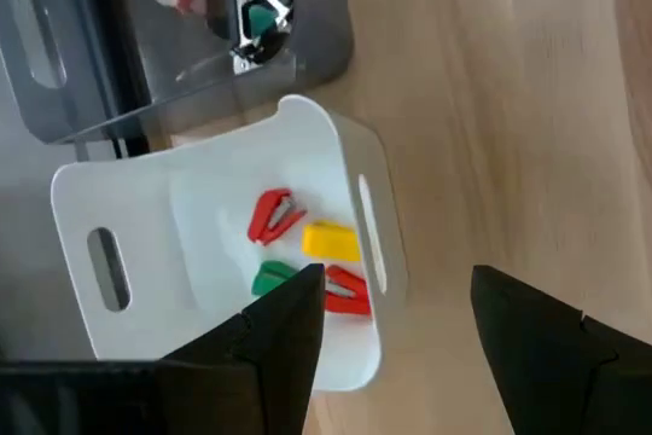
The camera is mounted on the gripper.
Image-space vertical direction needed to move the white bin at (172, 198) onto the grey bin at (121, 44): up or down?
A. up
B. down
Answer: A.
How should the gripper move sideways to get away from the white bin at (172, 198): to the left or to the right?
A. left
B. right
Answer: B.
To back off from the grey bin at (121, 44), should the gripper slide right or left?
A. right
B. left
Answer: A.
